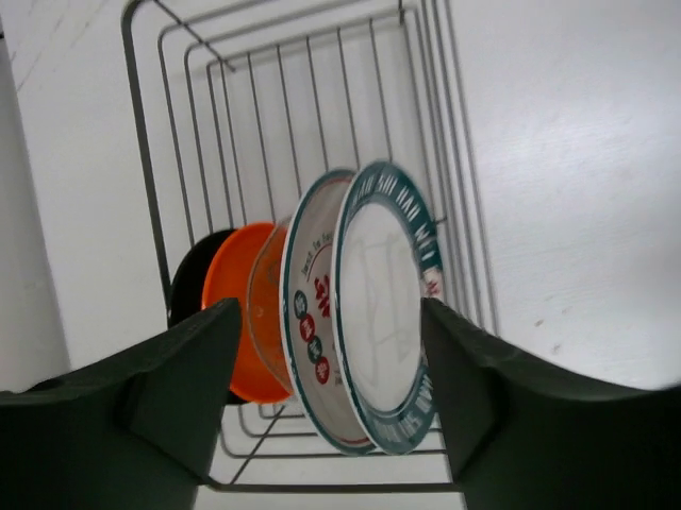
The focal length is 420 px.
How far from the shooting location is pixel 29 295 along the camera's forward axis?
0.511m

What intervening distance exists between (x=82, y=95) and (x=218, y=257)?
1.050 feet

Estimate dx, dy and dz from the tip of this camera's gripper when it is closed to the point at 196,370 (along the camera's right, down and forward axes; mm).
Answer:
(-29, 10, -50)

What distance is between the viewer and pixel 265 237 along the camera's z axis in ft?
1.147

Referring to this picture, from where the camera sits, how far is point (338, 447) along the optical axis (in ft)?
0.777

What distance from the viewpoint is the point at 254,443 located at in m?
0.448

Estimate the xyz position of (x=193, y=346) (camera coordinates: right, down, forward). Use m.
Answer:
(-0.036, 0.020, 0.098)

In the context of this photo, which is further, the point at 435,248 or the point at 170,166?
the point at 170,166

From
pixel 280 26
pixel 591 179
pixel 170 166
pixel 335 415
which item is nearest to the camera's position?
pixel 335 415

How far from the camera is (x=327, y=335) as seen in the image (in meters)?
0.246

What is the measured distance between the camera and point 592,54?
13.78 inches

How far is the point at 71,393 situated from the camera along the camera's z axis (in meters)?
0.064

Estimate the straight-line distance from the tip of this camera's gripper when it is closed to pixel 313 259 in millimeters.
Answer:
97

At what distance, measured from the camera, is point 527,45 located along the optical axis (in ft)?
1.185

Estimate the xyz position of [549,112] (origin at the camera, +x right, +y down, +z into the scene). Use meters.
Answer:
(0.180, -0.130, 0.360)

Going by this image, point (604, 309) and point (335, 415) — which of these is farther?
point (604, 309)

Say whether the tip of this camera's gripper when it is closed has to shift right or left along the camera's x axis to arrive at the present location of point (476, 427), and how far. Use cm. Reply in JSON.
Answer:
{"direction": "right", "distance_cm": 3.5}

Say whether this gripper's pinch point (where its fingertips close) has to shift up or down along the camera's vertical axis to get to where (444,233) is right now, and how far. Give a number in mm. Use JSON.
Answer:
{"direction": "up", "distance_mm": 42}

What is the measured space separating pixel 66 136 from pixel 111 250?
14.4 centimetres

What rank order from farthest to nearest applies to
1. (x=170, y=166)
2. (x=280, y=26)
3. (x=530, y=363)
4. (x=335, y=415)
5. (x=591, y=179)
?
(x=170, y=166) → (x=280, y=26) → (x=591, y=179) → (x=335, y=415) → (x=530, y=363)

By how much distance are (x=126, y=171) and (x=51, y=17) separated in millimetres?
202

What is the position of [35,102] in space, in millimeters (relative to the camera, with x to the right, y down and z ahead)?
(-364, -188, 487)

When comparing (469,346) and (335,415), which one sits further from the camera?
(335,415)

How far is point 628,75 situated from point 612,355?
23.7 centimetres

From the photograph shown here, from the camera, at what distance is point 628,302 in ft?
1.155

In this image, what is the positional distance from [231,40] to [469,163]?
0.271 m

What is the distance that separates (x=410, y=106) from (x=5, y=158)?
49.9 cm
